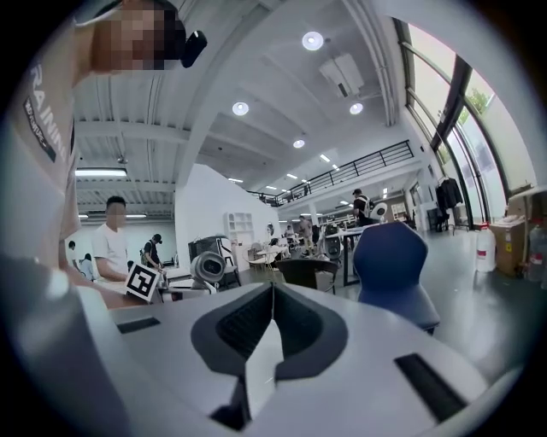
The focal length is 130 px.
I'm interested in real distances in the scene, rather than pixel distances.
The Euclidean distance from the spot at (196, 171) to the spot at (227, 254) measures 2.92m.
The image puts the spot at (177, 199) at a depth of 2.60m.
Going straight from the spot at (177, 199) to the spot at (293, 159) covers 6.25m.
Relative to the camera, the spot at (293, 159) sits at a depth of 6.96m.
